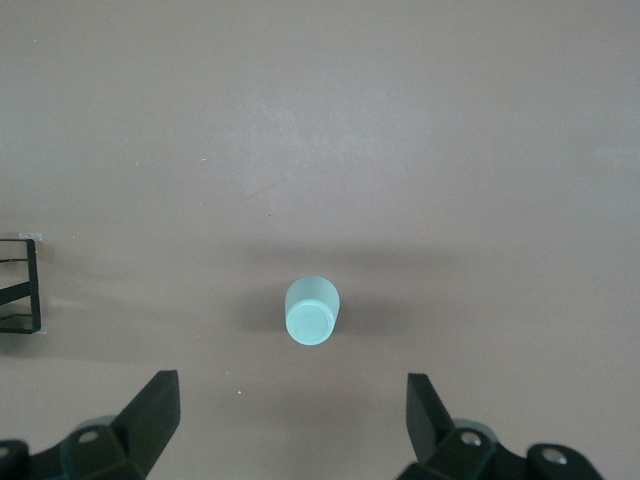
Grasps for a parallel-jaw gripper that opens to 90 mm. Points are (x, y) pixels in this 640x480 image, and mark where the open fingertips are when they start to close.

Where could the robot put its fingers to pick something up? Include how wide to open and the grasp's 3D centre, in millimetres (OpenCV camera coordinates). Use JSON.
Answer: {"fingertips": [[279, 307], [343, 314]], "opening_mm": 79, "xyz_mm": [-14, 84, 473]}

